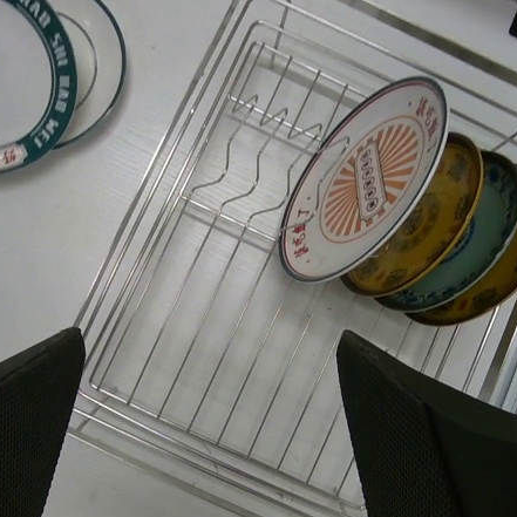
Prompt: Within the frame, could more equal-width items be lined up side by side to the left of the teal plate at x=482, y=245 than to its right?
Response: yes

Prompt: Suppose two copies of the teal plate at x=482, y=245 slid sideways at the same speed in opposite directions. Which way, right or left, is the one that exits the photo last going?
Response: left

